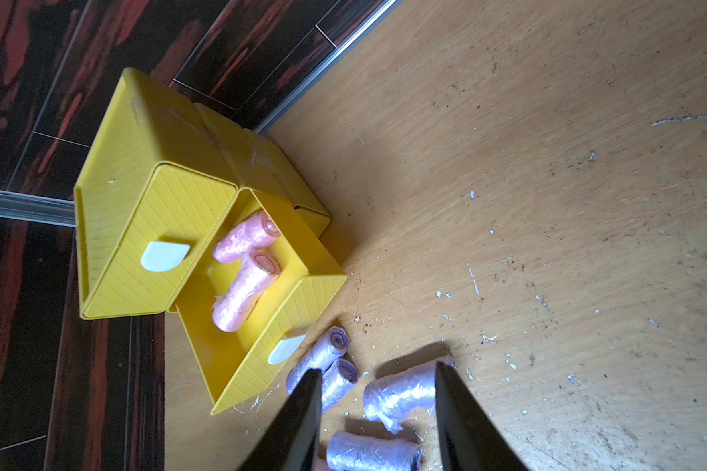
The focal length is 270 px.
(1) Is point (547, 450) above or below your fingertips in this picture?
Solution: Point (547, 450) appears below the fingertips in the picture.
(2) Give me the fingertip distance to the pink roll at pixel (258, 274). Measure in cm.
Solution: Estimated at 25.2 centimetres.
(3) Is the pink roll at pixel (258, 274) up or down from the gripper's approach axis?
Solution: It's down.
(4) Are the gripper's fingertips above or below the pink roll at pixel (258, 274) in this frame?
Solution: The gripper's fingertips appear below the pink roll at pixel (258, 274) in the frame.
